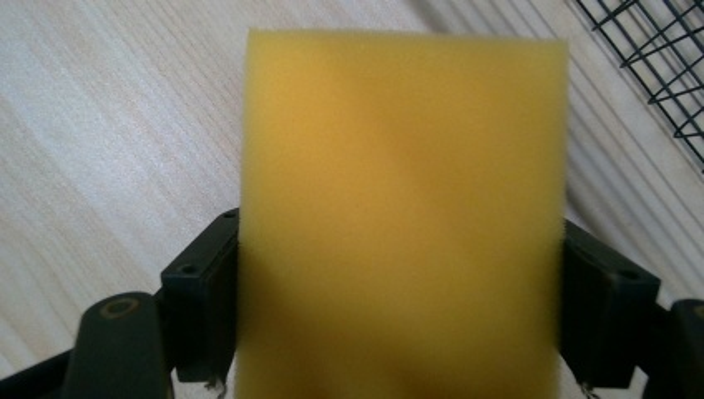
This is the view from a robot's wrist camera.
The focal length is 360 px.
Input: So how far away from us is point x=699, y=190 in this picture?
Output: 4.2 inches
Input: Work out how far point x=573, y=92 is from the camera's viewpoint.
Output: 4.2 inches
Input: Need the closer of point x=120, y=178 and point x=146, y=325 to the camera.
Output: point x=146, y=325
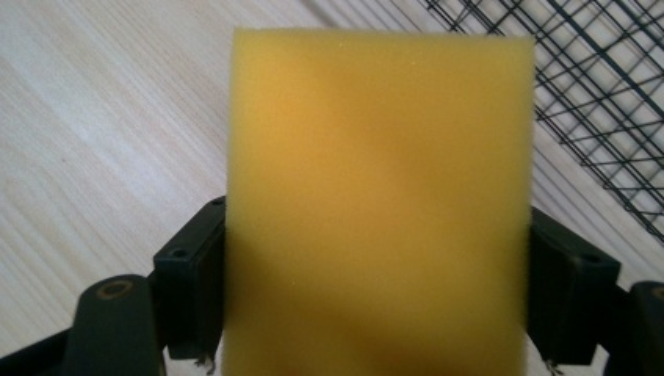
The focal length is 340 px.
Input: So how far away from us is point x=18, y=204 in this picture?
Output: 5.7 inches
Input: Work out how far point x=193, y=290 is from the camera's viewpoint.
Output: 2.5 inches
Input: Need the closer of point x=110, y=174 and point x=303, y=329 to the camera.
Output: point x=303, y=329
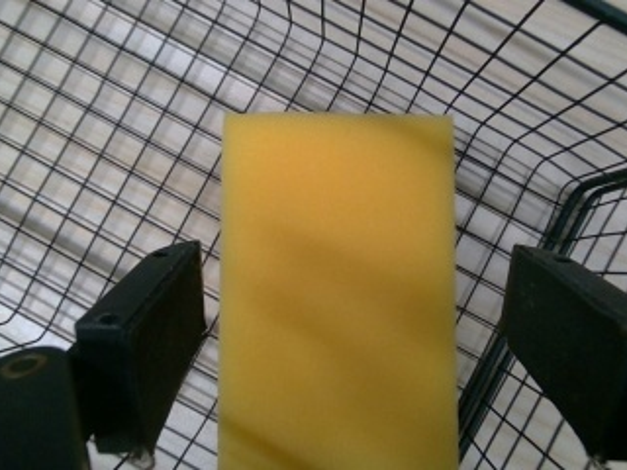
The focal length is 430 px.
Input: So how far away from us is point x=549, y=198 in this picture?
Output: 6.3 inches
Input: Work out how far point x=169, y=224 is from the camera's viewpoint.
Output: 6.2 inches
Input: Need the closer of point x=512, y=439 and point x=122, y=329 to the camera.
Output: point x=122, y=329
